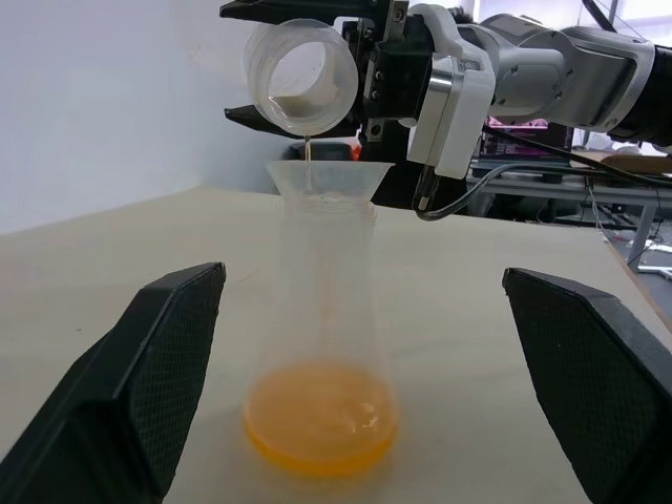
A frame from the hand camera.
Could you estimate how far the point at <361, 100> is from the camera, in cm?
22.2 cm
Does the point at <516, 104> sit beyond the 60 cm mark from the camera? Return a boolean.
False
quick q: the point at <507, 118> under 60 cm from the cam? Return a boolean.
True
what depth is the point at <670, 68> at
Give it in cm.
25.8 cm
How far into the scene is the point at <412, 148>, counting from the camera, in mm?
191 mm
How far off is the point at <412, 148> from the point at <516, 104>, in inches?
4.7 in
